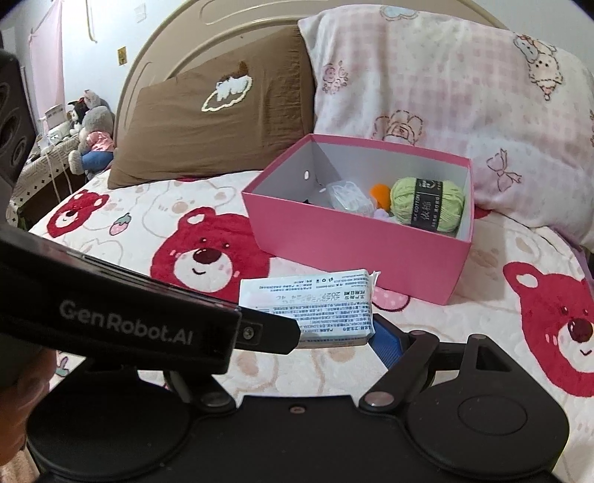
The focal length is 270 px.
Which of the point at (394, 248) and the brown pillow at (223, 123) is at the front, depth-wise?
point at (394, 248)
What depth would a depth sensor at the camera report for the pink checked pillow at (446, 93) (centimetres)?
38.1
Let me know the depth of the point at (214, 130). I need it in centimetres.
58.3
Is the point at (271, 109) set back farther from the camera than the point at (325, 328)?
Yes
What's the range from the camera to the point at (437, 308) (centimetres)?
30.4
